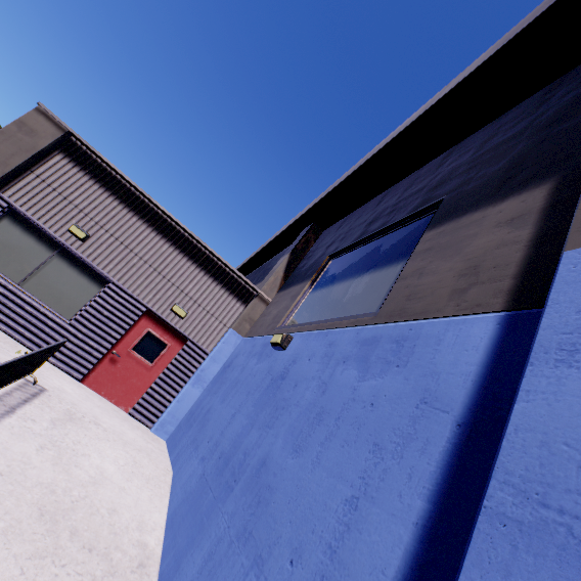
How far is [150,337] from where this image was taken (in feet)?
31.6

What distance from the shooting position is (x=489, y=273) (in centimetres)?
331

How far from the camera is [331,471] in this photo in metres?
3.16

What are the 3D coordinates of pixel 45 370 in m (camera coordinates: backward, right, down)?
(-7.53, -5.53, 1.82)

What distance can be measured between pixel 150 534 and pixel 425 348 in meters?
4.87

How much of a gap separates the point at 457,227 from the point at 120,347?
8.87 m

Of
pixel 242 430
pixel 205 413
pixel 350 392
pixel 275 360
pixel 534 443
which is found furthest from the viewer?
pixel 205 413

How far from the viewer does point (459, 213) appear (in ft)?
15.5

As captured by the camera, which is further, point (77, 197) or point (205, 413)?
point (77, 197)

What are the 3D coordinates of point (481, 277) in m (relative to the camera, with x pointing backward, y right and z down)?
(-3.36, 1.99, -0.13)

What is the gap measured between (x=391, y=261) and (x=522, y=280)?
2.94 metres

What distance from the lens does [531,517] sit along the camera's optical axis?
1310 millimetres

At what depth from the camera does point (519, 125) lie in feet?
17.0

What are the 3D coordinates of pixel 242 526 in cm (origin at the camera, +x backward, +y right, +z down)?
(-367, -53, 263)

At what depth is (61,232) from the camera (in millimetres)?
9040

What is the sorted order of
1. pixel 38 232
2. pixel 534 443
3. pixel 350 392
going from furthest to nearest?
1. pixel 38 232
2. pixel 350 392
3. pixel 534 443

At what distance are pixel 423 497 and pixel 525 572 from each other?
1111mm

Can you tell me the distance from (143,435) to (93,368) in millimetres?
2390

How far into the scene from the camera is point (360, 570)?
2.26 metres

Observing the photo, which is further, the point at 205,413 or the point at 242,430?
the point at 205,413

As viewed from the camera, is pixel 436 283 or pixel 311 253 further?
pixel 311 253

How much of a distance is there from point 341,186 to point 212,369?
6.76 meters

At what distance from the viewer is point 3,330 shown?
27.0 feet
